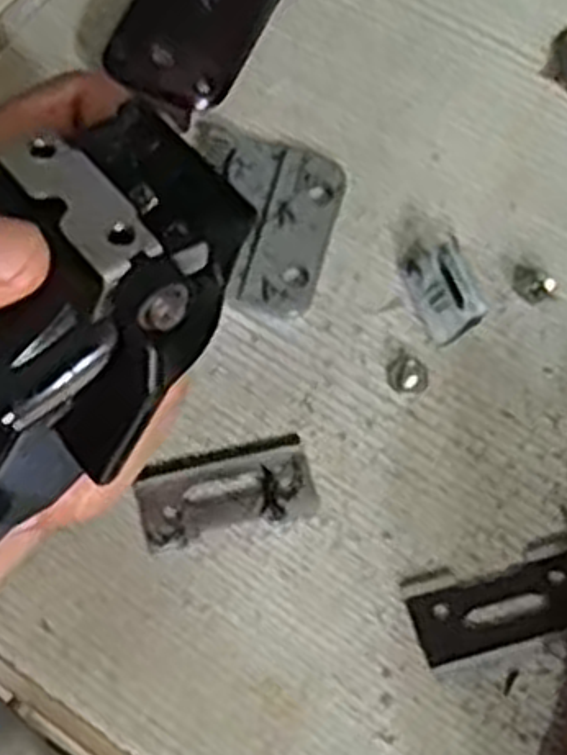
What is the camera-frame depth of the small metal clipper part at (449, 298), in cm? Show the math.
Edge pixels: (418, 239), (463, 336)
True size parallel to the image plane ≈ 2.5 cm
Size in pixels = sqrt((463 - 418)^2 + (336 - 239)^2) = 107 px
Focal length ≈ 1150 px
Distance from the camera = focal length * true size / size in pixels = 1150 * 2.5 / 107 = 26.9 cm
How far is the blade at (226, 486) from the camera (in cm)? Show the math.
Edge pixels: (137, 511), (310, 470)
True size parallel to the image plane ≈ 4.1 cm
Size in pixels = sqrt((310 - 137)^2 + (511 - 470)^2) = 178 px
Distance from the camera = focal length * true size / size in pixels = 1150 * 4.1 / 178 = 26.5 cm
